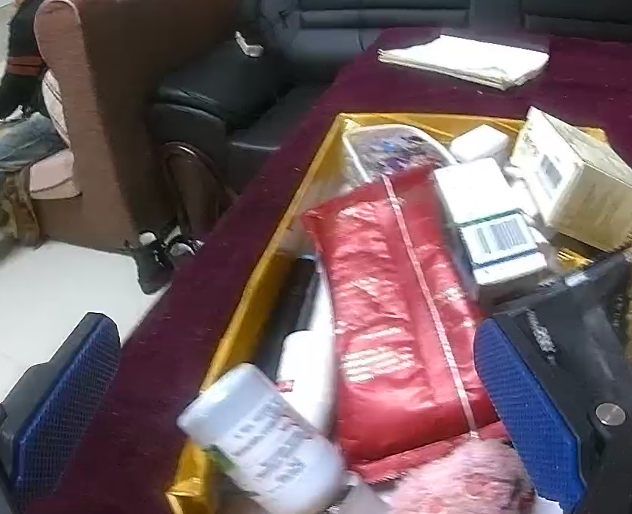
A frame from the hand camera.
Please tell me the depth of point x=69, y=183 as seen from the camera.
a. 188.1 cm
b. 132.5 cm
b

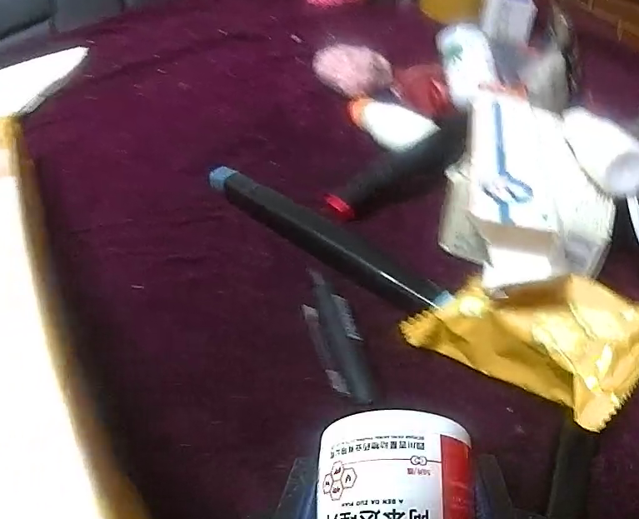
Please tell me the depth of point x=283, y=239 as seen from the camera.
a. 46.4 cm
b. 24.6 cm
b

